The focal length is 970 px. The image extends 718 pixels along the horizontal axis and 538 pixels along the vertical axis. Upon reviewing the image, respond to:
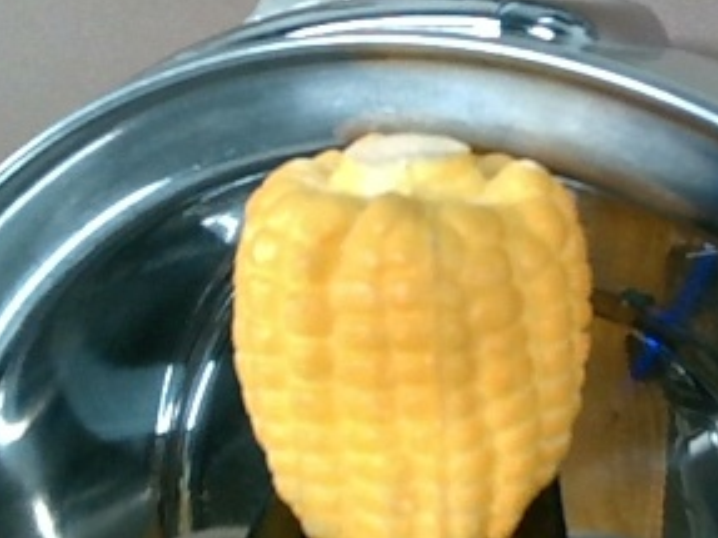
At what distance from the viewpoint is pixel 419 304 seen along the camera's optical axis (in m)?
0.122

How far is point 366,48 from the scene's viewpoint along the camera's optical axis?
0.470 feet

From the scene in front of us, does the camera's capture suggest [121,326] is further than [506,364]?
Yes

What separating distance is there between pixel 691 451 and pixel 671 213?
0.070 m

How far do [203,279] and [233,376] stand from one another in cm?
2.6

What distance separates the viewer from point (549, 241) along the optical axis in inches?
4.99

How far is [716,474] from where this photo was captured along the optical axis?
184 millimetres

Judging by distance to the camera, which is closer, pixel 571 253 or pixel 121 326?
pixel 571 253

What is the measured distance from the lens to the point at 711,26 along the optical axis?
0.792 ft

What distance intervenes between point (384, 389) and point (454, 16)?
56 millimetres

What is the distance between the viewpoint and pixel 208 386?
204mm

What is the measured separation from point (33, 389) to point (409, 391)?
0.092m

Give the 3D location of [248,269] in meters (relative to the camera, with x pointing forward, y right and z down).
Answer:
(0.130, -0.014, 0.000)

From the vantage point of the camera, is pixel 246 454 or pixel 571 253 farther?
pixel 246 454

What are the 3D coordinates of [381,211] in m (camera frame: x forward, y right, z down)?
(0.126, 0.003, -0.008)

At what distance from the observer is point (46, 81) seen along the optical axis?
33.4 centimetres

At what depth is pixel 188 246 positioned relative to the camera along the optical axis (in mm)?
177

